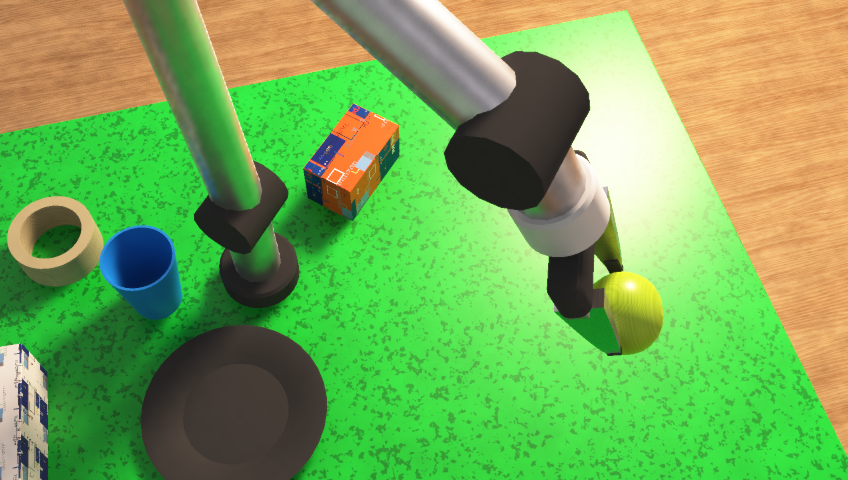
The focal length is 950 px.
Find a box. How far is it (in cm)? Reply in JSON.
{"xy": [352, 161], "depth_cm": 120.9}
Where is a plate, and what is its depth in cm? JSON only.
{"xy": [234, 407], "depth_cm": 111.8}
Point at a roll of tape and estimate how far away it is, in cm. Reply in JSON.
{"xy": [44, 221], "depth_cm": 121.8}
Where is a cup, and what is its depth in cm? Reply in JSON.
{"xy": [143, 267], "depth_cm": 117.7}
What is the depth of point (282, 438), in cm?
109.9
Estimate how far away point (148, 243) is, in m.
1.143
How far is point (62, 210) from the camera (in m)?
1.208
